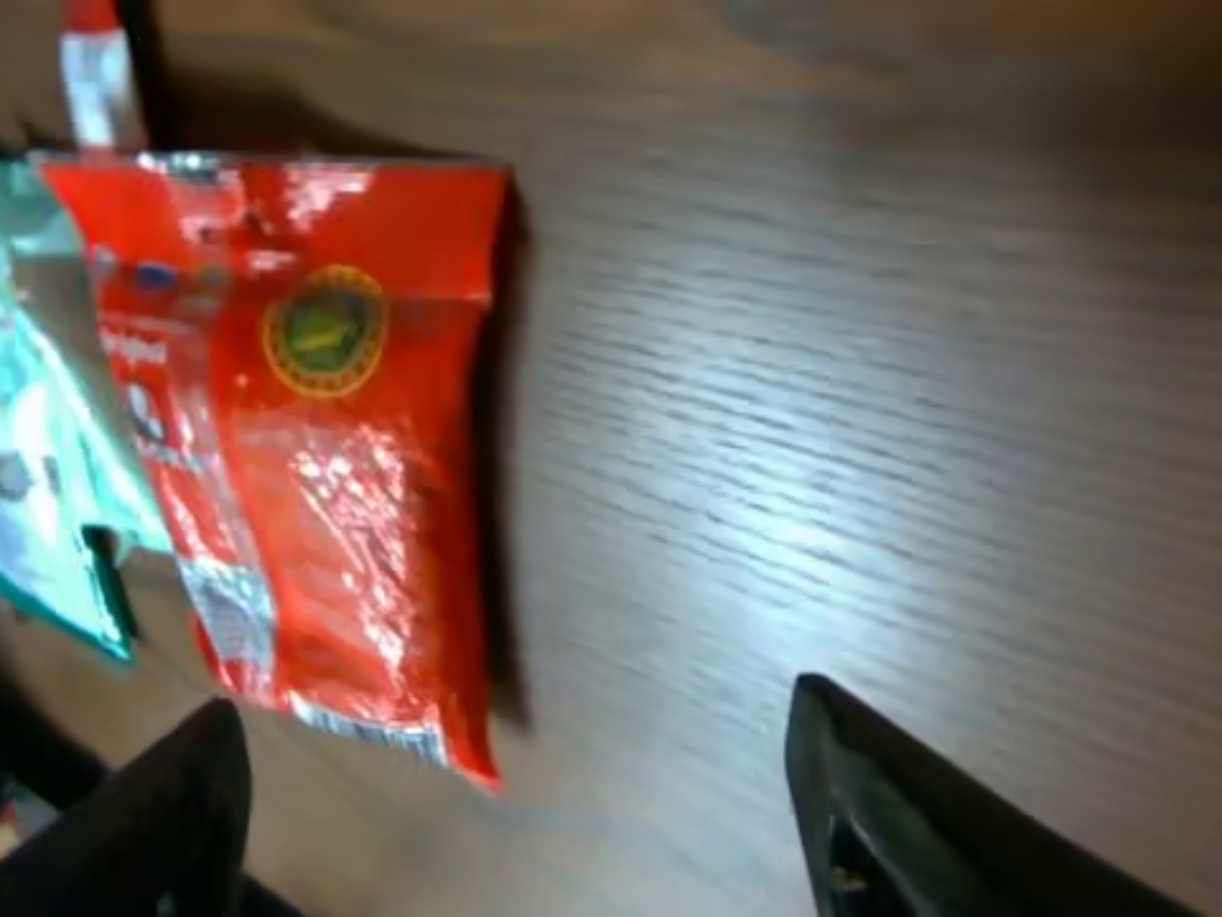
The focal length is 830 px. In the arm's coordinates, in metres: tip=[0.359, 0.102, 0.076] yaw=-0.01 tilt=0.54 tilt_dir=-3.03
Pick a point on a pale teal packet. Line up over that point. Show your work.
Pale teal packet: at (3, 421)
Spot straight below the gripper: (728, 452)
Gap right in the picture: about -0.247 m
Gap up in the picture: about -0.050 m, ignoring height (the point only appears above the landing spot because of the viewpoint)
Picture right, in the arm's axes = (cos(yaw), sin(yaw)) = (cos(-0.01), sin(-0.01)) = (1.000, -0.010)
Picture up, in the arm's axes = (-sin(yaw), cos(yaw)) = (0.010, 1.000)
Move = gap right * picture right + gap up * picture up = -0.247 * (1.000, -0.010) + (-0.050) * (0.010, 1.000) = (-0.247, -0.048) m
Target = tip + move = (0.359, 0.102) + (-0.247, -0.048) = (0.112, 0.054) m
Distance to move = sqrt((-0.247)^2 + (-0.048)^2) = 0.252 m
Lined up before the move (within 0.02 m)? 0.252 >= 0.02, so no
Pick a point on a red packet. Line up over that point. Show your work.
Red packet: at (339, 434)
Spot straight below the gripper: (728, 452)
Gap right in the picture: about -0.075 m
Gap up in the picture: about -0.004 m
Picture right, in the arm's axes = (cos(yaw), sin(yaw)) = (cos(-0.01), sin(-0.01)) = (1.000, -0.010)
Picture up, in the arm's axes = (-sin(yaw), cos(yaw)) = (0.010, 1.000)
Move = gap right * picture right + gap up * picture up = -0.075 * (1.000, -0.010) + (-0.004) * (0.010, 1.000) = (-0.075, -0.003) m
Target = tip + move = (0.359, 0.102) + (-0.075, -0.003) = (0.284, 0.099) m
Distance to move = sqrt((-0.075)^2 + (-0.003)^2) = 0.075 m
Lined up before the move (within 0.02 m)? 0.075 >= 0.02, so no
